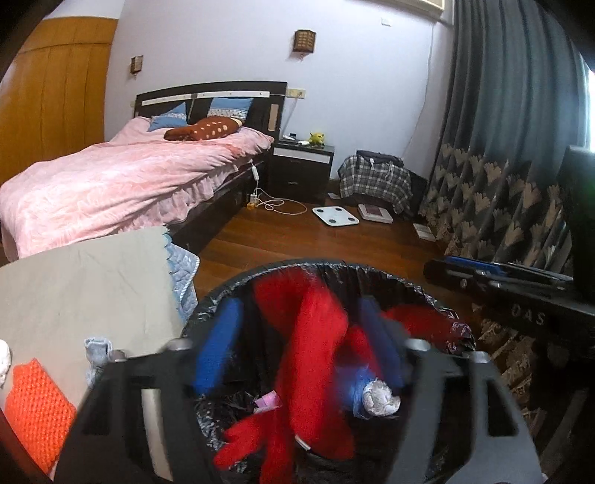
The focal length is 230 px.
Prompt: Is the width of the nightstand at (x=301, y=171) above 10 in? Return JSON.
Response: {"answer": true}

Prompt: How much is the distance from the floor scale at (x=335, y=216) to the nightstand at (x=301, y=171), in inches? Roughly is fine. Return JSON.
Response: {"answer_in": 18}

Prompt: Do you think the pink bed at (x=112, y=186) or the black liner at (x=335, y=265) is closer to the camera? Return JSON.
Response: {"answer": "black liner"}

